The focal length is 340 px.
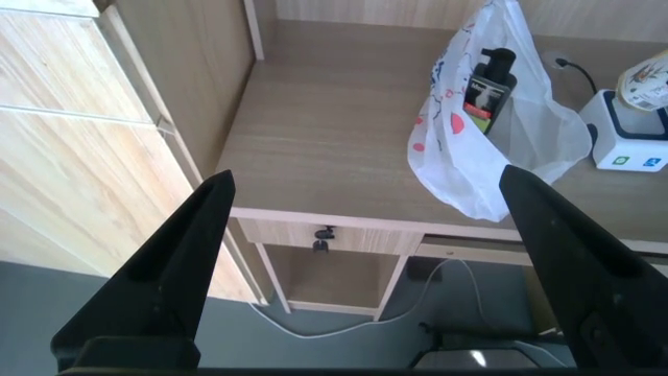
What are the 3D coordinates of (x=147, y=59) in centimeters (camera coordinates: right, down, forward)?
(-19.1, -14.4, 36.6)

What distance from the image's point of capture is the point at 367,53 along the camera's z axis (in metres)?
0.671

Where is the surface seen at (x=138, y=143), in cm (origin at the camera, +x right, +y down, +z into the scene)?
(-24.4, -6.7, 44.7)

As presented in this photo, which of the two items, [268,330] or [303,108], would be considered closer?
[303,108]

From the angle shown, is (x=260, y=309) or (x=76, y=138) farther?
(x=260, y=309)

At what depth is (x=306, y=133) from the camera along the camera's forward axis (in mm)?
551

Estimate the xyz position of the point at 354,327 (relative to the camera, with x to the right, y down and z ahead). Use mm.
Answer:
(73, 395, 1058)

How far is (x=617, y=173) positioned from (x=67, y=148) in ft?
2.596

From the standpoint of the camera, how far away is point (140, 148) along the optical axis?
1.494 ft

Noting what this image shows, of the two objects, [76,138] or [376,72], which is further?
[376,72]

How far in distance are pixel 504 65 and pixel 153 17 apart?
0.427 metres

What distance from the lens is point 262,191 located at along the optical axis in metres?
0.489

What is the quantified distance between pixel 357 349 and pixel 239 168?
0.736 m

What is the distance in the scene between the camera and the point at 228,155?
52.6cm

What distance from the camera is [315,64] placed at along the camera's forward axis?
649 millimetres

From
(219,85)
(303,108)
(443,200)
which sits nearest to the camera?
(443,200)

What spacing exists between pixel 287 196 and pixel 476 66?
318 mm

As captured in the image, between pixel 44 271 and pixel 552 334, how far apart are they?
1.594 metres

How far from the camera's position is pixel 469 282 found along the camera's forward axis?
1.140 meters

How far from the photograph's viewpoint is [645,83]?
1.506ft

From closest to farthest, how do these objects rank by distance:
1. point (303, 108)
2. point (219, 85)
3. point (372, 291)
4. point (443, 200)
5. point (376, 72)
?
point (443, 200) < point (219, 85) < point (303, 108) < point (376, 72) < point (372, 291)

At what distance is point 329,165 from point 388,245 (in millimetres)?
167

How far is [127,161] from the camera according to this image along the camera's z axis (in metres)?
0.484
